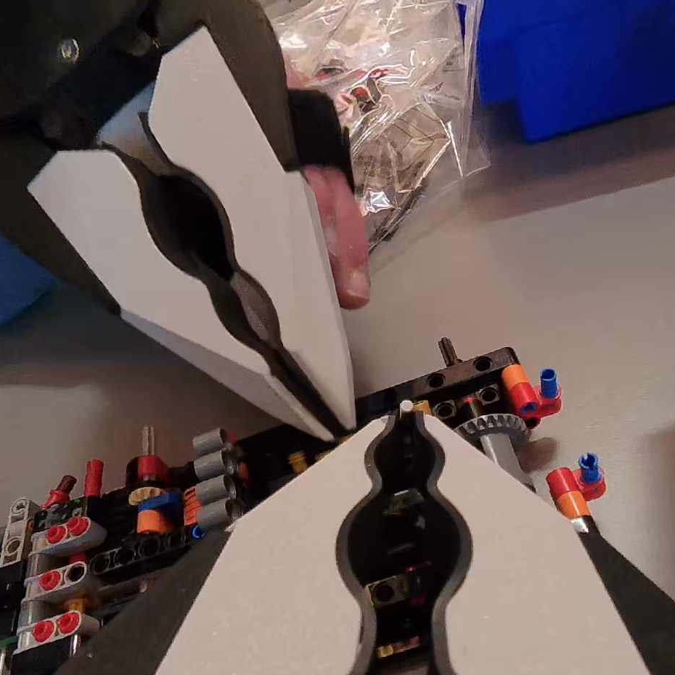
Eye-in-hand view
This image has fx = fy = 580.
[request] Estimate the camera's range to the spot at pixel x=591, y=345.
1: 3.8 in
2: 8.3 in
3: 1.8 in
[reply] 2
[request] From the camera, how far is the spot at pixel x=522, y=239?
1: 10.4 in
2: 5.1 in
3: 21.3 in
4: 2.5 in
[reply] 1
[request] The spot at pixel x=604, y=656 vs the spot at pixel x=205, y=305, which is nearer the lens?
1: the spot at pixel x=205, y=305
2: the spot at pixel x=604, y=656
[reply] 2
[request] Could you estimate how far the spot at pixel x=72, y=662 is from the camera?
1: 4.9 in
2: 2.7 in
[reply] 2
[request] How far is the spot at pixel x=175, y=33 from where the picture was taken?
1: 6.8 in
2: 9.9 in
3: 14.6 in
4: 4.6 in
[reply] 1
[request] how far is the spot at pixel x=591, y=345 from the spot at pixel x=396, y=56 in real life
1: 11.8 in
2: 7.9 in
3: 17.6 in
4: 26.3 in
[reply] 2
